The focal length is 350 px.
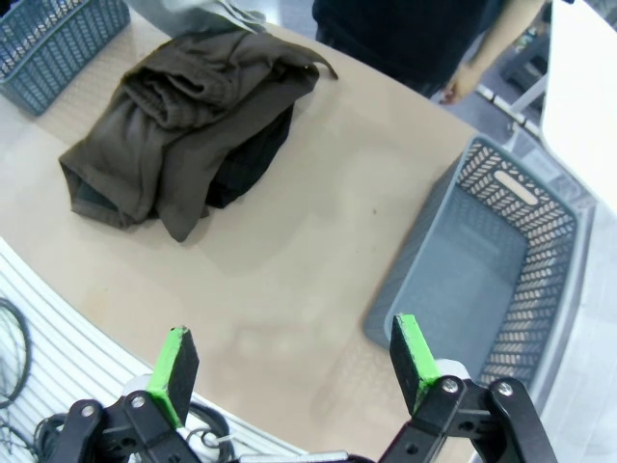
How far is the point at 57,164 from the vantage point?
0.46 meters

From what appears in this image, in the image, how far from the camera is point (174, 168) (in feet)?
1.25

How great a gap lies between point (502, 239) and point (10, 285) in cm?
93.5

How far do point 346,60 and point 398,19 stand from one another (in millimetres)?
147

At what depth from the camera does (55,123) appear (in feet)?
1.58

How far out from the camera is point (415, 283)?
479 mm

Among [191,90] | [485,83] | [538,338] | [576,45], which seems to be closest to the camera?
[191,90]

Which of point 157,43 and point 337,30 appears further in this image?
point 337,30

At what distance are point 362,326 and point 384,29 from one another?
0.57 meters

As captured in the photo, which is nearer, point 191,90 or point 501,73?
point 191,90

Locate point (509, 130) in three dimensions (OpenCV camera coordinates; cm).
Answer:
(113.5, -59.6, 168.7)

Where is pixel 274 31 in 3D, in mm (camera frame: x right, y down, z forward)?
(-63, -385, 580)

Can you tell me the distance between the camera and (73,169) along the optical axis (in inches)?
16.68

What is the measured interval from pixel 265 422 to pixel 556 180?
6.343 feet

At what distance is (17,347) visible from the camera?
0.50m

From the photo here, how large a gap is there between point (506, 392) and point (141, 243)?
18.49 inches

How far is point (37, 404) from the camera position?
47.8cm

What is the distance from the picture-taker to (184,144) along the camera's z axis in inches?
14.90

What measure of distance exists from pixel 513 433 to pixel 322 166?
0.47 m

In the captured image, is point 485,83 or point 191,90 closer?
point 191,90

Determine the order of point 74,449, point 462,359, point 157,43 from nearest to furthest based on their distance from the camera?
point 74,449 → point 462,359 → point 157,43

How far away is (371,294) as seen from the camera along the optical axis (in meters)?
0.47

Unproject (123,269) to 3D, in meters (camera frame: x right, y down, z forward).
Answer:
(-0.254, 0.045, 0.439)
